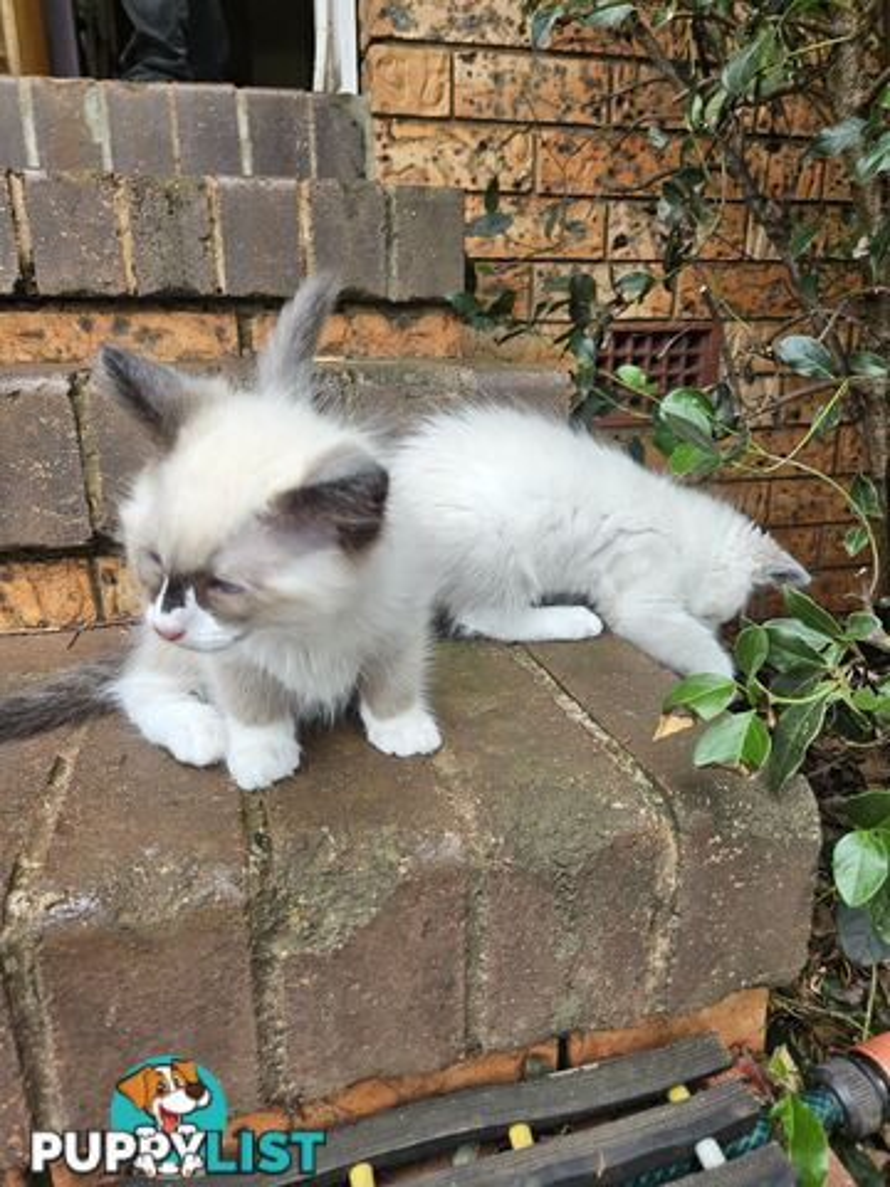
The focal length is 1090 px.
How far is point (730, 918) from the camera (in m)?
0.312
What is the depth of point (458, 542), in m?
0.467
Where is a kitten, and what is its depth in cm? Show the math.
Position in the image: (577, 540)
Edge pixels: (394, 471), (799, 584)
Size in pixels = √((799 - 394)² + (584 - 471)²) = 420 px
Physical size ≈ 19.0 cm
Depth = focal length × physical size / size in pixels = 1090 × 19.0 / 420 = 49.3 cm
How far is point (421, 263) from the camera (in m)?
0.501
